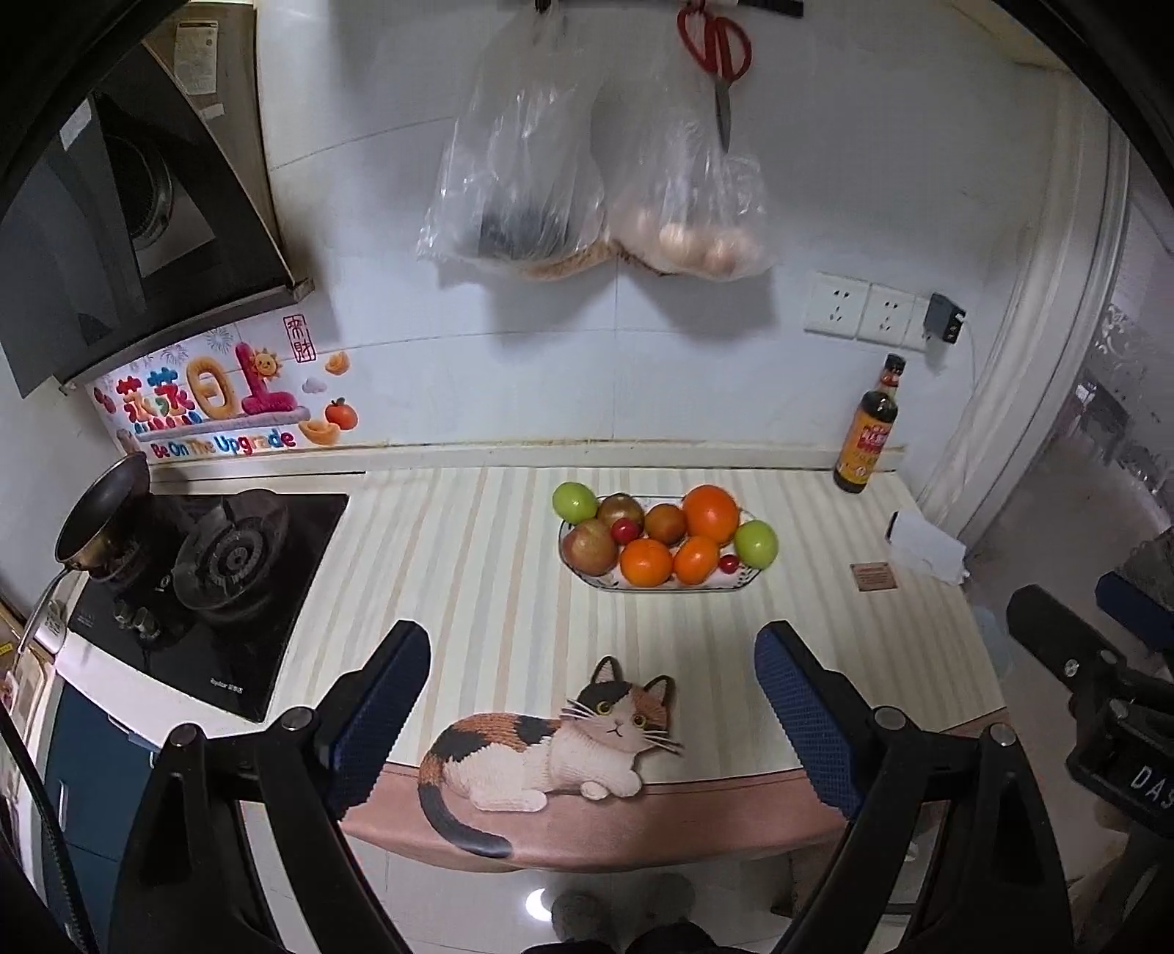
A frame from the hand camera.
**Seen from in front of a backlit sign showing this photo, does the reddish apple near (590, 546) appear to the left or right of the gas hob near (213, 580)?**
Right.

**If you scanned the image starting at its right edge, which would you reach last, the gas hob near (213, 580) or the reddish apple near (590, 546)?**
The gas hob.

